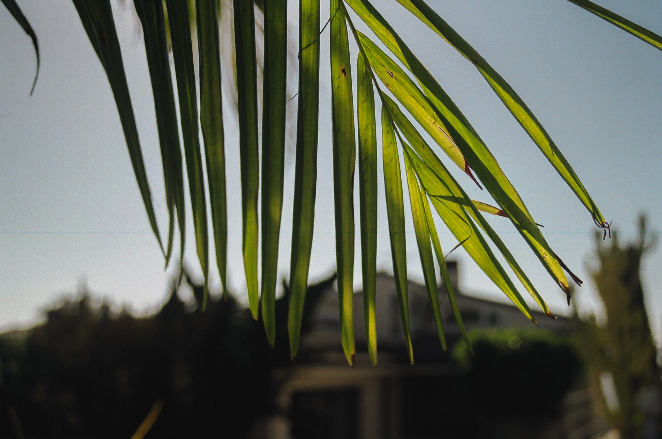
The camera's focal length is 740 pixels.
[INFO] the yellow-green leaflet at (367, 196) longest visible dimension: 29 cm.
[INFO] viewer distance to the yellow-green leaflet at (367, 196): 67 cm.
